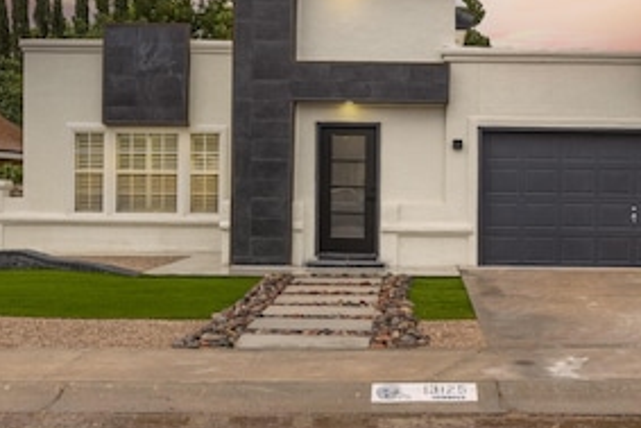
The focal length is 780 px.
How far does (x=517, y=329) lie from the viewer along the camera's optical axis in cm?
869

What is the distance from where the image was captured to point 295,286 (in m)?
12.1

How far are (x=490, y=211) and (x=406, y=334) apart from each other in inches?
264

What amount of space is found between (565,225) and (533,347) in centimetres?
702

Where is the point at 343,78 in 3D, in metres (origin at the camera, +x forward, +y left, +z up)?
(14.57, -0.46, 2.55)

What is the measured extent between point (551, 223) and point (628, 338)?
642cm

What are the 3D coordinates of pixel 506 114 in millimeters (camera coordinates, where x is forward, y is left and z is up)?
(14312, -3529, 1888)

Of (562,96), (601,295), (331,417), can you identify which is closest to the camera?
(331,417)

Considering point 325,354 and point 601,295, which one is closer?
point 325,354

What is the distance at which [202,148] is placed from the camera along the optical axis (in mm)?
16576

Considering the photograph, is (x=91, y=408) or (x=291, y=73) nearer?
(x=91, y=408)

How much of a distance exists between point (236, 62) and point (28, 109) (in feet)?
15.9

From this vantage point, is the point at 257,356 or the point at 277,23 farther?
the point at 277,23

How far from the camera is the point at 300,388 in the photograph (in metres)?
6.53

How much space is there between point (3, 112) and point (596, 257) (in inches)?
1422

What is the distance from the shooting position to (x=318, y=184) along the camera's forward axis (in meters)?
14.9

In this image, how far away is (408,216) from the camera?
1455cm

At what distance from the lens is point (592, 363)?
7011 mm

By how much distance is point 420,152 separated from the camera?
14694mm

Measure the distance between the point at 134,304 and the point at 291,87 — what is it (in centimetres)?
569

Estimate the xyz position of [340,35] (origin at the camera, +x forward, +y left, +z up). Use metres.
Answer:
(15.06, -0.43, 3.47)

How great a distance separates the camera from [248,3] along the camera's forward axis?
14851 mm

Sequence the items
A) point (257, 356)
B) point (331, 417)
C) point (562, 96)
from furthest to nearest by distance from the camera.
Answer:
point (562, 96), point (257, 356), point (331, 417)
